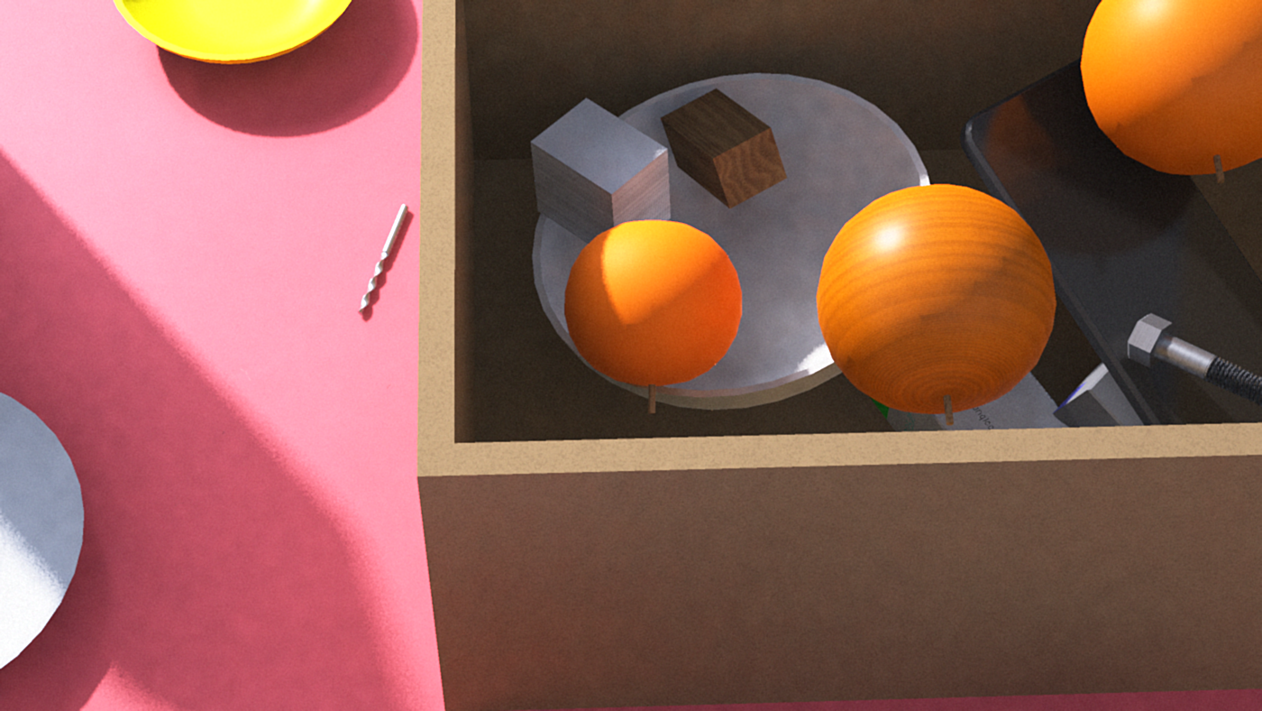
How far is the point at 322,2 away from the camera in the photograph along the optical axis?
1.05m

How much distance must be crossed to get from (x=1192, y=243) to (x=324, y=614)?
0.35m

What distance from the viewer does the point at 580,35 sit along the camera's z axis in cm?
94.9

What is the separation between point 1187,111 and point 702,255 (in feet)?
0.58

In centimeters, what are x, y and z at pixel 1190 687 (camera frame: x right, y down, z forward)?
(20.4, 12.1, 88.7)

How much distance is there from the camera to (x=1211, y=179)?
1013 mm

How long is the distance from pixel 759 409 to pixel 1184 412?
165 millimetres

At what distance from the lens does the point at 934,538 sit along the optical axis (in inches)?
30.83

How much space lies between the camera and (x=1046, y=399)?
90.8 cm

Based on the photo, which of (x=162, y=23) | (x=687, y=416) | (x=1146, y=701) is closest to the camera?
(x=1146, y=701)

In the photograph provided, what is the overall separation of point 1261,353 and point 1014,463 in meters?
0.20

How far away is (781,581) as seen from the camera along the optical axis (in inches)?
31.67

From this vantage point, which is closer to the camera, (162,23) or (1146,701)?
(1146,701)

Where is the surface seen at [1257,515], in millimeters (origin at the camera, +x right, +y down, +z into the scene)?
(201, 51, 779)

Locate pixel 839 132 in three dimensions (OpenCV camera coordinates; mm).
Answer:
(81, -86, 941)

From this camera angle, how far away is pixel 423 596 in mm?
906

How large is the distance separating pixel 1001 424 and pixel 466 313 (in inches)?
7.97

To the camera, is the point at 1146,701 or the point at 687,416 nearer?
the point at 1146,701

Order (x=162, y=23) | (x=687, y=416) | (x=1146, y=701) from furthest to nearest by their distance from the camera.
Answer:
(x=162, y=23), (x=687, y=416), (x=1146, y=701)

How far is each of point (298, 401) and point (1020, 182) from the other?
0.29m

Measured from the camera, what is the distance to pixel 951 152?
1019mm

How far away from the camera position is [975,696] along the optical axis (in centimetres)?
88.6

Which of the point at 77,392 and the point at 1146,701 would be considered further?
the point at 77,392
